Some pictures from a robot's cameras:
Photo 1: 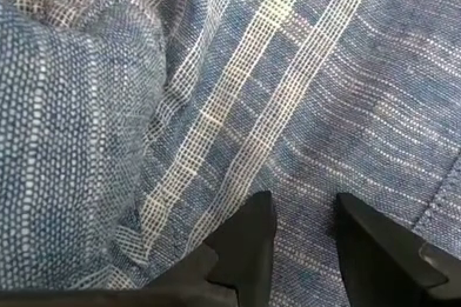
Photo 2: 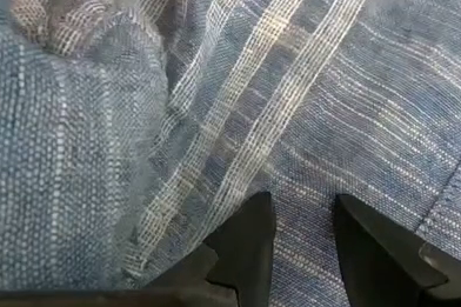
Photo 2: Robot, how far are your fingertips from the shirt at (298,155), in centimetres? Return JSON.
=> {"answer_cm": 1.8}
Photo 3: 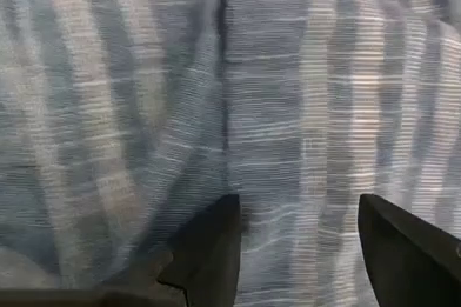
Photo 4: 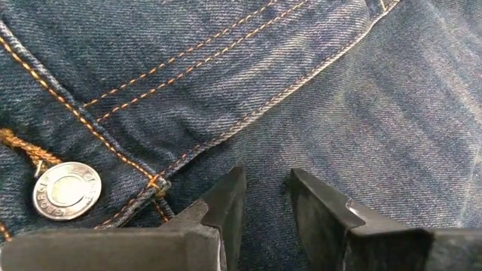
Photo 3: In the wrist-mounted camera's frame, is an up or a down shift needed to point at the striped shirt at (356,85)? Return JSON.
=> {"answer": "up"}
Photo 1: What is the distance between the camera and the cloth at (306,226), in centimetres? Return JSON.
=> {"answer_cm": 10.6}
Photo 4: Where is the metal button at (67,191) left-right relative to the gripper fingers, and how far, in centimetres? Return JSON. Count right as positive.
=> {"right_cm": -7.5}
